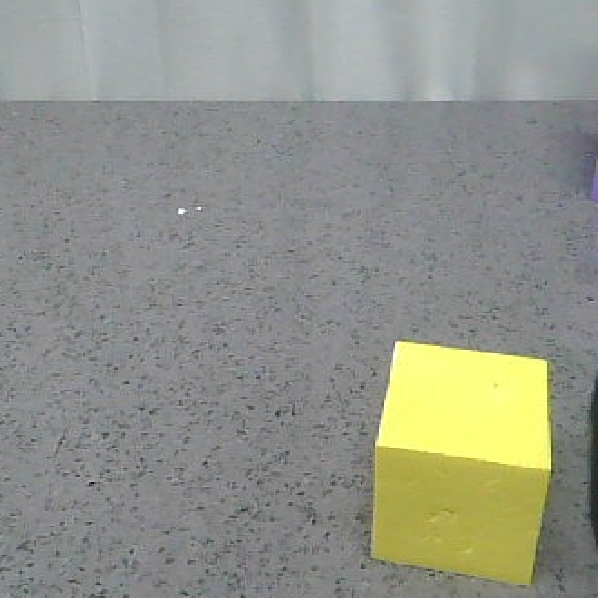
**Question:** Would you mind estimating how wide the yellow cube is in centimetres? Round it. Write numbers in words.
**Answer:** Six centimetres.

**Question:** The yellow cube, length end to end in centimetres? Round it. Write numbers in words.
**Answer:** Eight centimetres.

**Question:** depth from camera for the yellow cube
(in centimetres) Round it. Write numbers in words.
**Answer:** Thirty-one centimetres.

